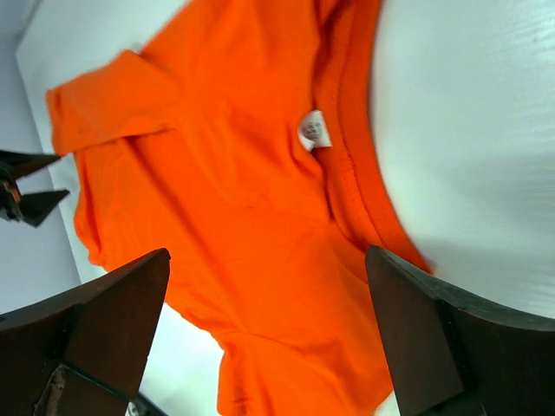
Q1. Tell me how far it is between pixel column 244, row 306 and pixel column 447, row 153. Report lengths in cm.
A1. Estimated: 23.0cm.

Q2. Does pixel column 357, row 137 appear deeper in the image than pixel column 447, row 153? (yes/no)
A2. yes

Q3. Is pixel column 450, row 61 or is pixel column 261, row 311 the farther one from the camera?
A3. Pixel column 261, row 311 is farther.

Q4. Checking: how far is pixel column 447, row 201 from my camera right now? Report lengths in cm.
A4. Its depth is about 18.2cm.

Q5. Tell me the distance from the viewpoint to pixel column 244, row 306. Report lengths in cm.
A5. About 32.9cm.

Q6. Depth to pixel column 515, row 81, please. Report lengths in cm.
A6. Close to 14.9cm.

